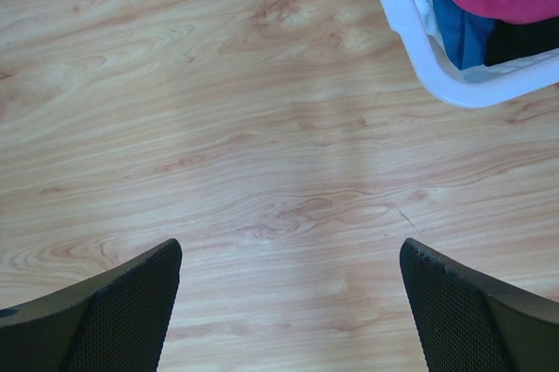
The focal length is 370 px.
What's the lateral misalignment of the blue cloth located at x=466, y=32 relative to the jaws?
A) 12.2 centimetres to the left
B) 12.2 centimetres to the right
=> B
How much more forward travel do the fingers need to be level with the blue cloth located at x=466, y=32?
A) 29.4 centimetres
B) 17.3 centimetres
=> B
